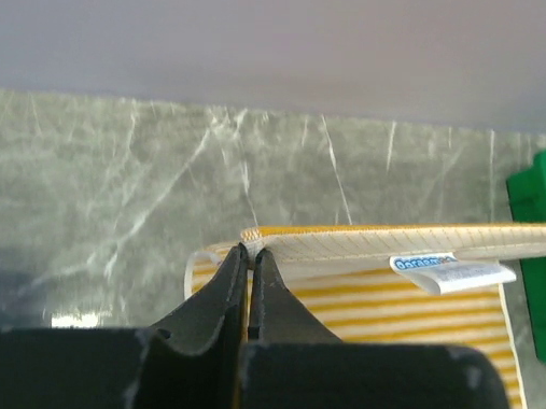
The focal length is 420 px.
depth order pixel (323, 251) vs pixel (450, 51) - farther = pixel (450, 51)
